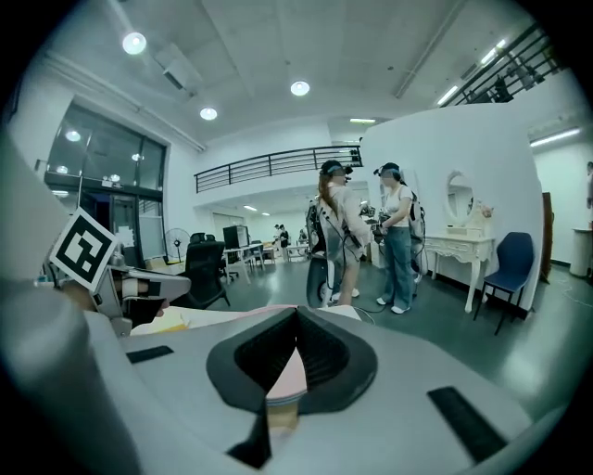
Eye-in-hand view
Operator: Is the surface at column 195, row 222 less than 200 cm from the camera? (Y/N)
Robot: N
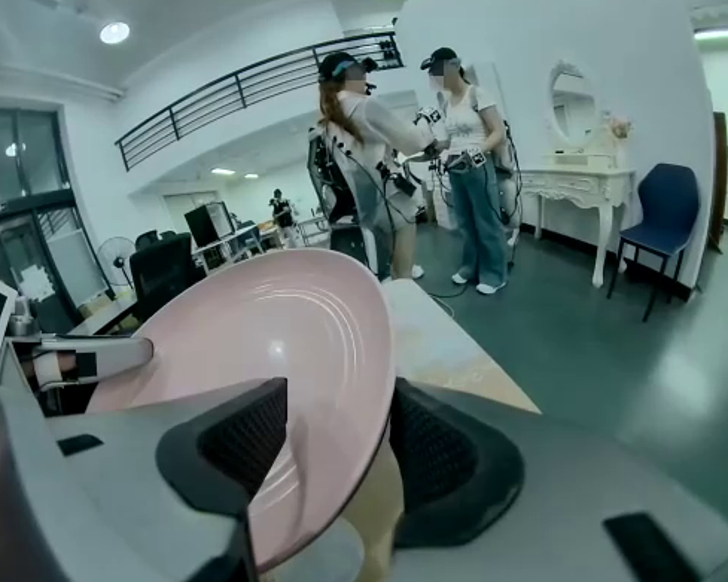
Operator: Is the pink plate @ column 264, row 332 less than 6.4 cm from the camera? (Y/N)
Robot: N
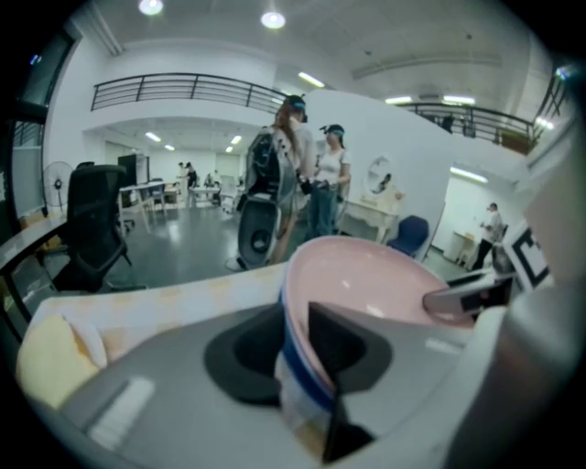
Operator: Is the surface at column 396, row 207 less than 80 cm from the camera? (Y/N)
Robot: N
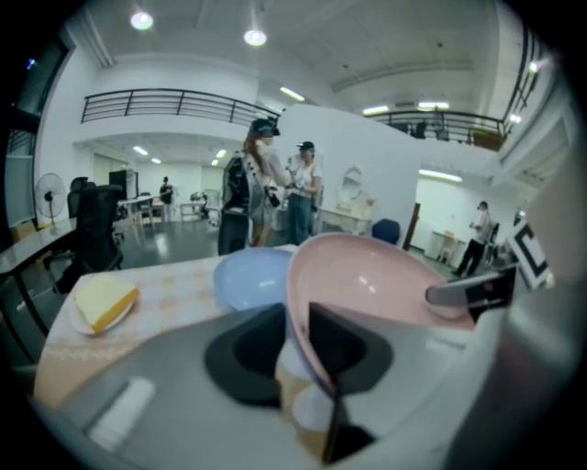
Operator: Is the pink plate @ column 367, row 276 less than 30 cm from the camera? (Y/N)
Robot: Y
